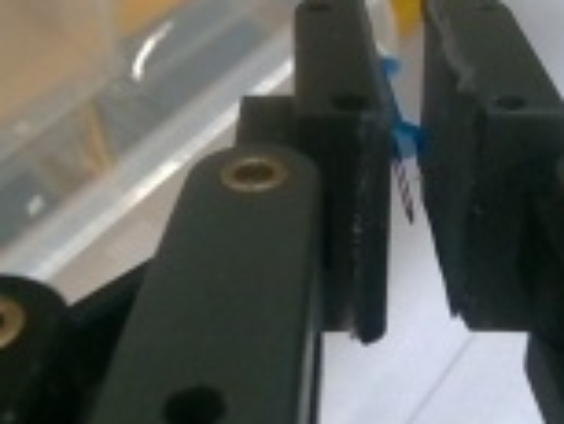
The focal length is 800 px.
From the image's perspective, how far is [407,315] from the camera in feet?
1.027

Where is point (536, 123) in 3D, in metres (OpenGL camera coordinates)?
(0.026, 0.009, -0.081)

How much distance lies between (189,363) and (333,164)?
34 millimetres

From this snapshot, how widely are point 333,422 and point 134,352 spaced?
24.1cm

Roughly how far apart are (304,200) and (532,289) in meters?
0.030

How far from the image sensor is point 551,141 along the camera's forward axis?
0.082 metres

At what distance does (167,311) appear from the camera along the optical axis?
0.063 metres

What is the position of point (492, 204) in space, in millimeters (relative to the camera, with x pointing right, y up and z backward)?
(23, 1, -86)

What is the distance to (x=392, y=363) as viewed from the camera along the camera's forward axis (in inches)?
11.92

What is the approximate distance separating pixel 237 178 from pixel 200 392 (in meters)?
0.029

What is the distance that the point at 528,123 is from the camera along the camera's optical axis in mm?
81

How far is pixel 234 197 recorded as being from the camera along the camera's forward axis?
0.249 ft

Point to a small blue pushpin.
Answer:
[399, 130]

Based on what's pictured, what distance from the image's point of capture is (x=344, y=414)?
292 mm

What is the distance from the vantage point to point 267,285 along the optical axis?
65mm
